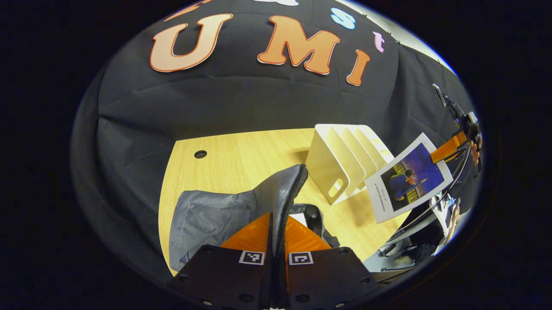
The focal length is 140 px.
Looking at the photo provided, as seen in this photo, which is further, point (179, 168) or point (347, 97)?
point (347, 97)

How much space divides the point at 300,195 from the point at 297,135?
1.389ft

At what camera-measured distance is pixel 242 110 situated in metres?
0.568

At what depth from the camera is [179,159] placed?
0.477 m

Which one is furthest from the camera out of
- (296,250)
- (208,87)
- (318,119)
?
(318,119)

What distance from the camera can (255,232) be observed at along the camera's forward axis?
9.4 cm

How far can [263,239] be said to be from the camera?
0.084m

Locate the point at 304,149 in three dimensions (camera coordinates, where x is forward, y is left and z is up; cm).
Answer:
(65.3, -14.1, 4.8)

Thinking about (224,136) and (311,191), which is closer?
(311,191)

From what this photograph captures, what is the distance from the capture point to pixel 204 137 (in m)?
0.610

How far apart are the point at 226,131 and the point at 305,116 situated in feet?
1.452

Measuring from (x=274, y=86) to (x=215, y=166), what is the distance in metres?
0.450

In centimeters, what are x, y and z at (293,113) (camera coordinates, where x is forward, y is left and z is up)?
(68.5, -9.5, 26.6)

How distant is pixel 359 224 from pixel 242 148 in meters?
0.572

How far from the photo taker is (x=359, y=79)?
1.994ft

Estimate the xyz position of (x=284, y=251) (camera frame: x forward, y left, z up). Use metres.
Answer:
(0.069, -0.006, -0.068)

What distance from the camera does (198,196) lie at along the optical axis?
321mm

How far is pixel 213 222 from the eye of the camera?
280mm

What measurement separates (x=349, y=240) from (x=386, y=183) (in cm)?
22.1

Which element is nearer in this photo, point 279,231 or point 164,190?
point 279,231

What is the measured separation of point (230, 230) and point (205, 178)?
0.789 ft

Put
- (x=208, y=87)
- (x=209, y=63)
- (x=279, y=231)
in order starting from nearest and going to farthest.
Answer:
1. (x=279, y=231)
2. (x=209, y=63)
3. (x=208, y=87)

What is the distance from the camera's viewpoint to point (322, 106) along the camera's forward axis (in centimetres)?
71.1
